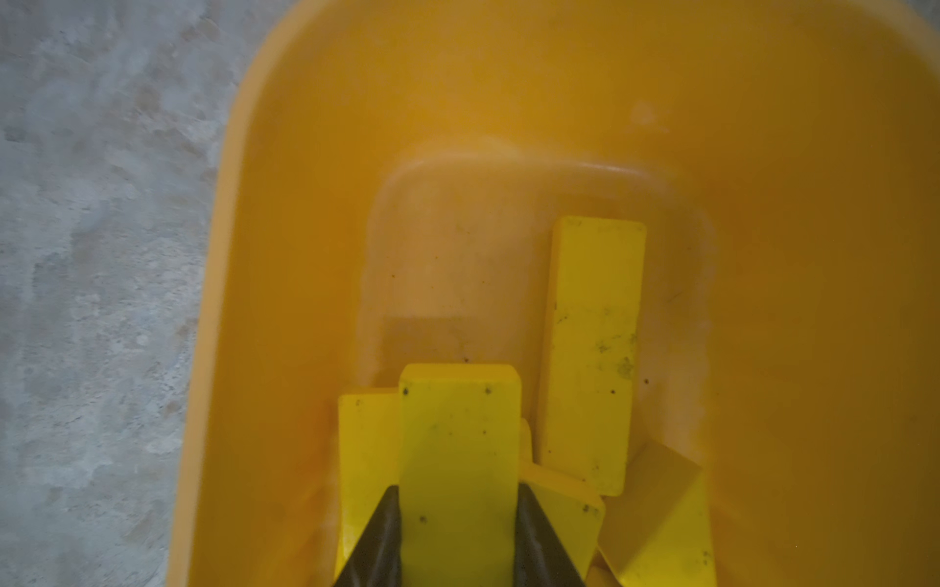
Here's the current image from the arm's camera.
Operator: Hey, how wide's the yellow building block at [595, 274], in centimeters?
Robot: ~3.1 cm
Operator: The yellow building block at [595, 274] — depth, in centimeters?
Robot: ~11.6 cm
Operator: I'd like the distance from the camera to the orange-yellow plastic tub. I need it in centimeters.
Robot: ~12.0 cm
